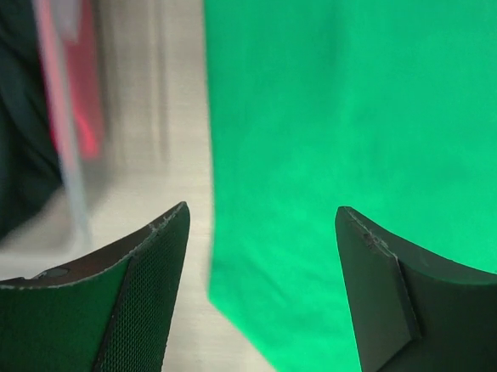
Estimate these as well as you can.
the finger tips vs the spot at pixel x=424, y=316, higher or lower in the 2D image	higher
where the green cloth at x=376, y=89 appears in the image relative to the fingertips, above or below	above
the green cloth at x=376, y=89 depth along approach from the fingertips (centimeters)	13.7
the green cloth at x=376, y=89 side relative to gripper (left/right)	right
